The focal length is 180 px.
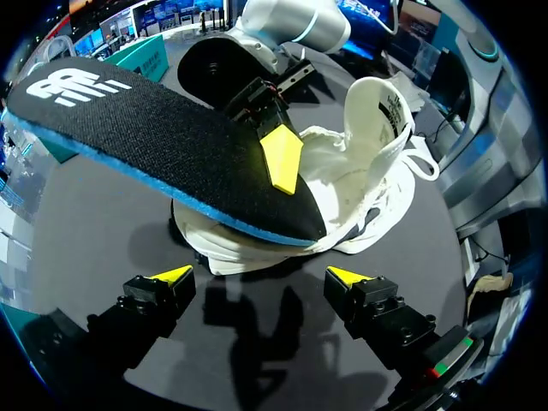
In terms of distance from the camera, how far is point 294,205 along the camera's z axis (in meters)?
0.114

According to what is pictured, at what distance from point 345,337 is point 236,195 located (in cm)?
19.7

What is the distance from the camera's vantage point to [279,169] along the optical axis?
10.4cm

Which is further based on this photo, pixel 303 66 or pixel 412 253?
pixel 412 253

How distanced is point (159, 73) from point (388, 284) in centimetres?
63.2

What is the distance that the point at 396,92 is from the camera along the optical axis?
0.077 meters

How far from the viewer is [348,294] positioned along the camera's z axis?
7.4cm

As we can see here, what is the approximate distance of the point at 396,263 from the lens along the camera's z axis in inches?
7.49

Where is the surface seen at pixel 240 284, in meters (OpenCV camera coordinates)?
(-0.029, 0.082, 0.173)

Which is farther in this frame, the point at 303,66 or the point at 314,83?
the point at 314,83

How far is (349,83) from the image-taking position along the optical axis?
41.1 centimetres

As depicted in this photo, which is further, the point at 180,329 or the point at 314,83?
the point at 314,83

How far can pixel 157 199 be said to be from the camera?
0.208 m

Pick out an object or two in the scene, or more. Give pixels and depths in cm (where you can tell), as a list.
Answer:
- shoe (377, 128)
- insole (146, 128): 5.2 cm

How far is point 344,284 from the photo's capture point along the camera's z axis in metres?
0.080

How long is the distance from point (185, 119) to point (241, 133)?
0.130 ft

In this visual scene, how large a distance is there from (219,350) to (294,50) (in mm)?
884

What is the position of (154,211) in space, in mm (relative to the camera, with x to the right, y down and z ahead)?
(-146, 8, 200)
